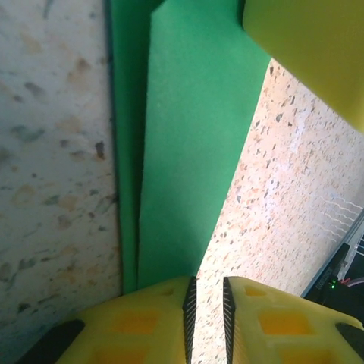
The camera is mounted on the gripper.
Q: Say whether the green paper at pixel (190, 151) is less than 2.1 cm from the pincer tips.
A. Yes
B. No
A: B.
